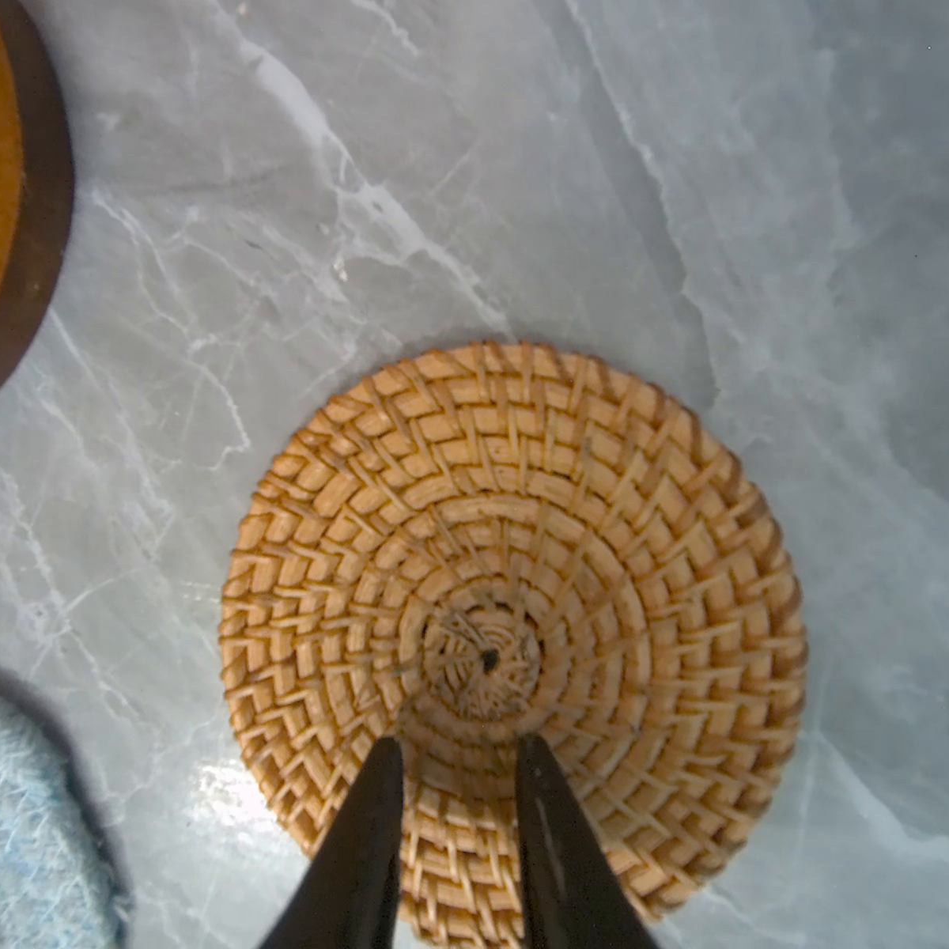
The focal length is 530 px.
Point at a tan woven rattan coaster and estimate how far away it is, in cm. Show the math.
Position in the image: (510, 561)
Edges: (228, 700), (795, 580)
Apparent size = √((795 - 228)² + (700 - 580)²) = 580 px
Physical size ≈ 10.5 cm
Distance = focal length · physical size / apparent size = 530 · 10.5 / 580 = 9.6 cm
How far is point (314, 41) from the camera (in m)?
0.10
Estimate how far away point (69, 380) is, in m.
0.11
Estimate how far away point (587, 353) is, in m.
0.10
